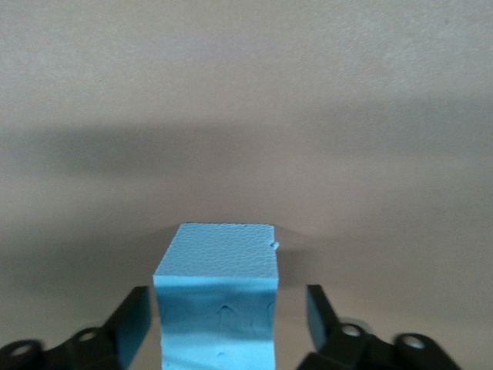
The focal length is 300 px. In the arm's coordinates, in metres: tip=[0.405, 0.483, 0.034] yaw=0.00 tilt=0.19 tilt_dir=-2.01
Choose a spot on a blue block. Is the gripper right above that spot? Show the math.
Blue block: pixel (216, 277)
Going straight down, the gripper lands at: (228, 294)
Offset right in the image ~ -0.002 m
Offset up in the image ~ 0.027 m
Image right, in the arm's axes = (cos(yaw), sin(yaw)) = (cos(0.00), sin(0.00)) = (1.000, 0.000)
Image up, in the arm's axes = (-sin(yaw), cos(yaw)) = (0.000, 1.000)
Move = offset right * image right + offset up * image up = -0.002 * (1.000, 0.000) + 0.027 * (0.000, 1.000) = (-0.002, 0.027) m
Goal = tip + move = (0.405, 0.483) + (-0.002, 0.027) = (0.403, 0.510) m
Distance to move = sqrt((-0.002)**2 + 0.027**2) = 0.027 m
Lined up (within 0.02 m)? 0.027 >= 0.02, so no
